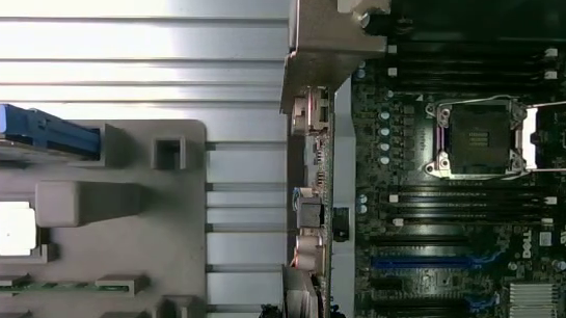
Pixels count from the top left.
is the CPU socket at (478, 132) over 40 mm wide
Yes.
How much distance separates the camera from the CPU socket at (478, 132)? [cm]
Approximately 38.2 cm.
